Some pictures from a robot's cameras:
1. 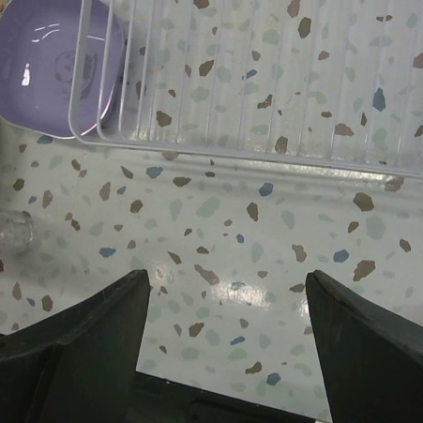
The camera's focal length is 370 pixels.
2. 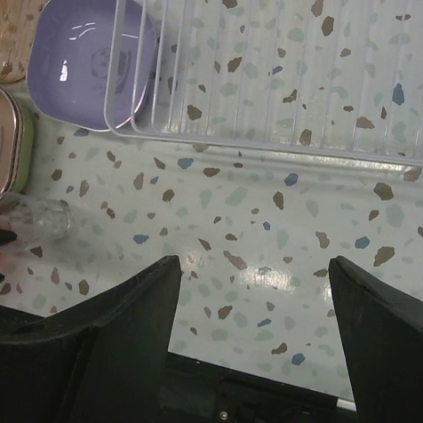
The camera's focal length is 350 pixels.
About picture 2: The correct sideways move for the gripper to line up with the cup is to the left.
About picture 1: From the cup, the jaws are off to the right as seen in the photo.
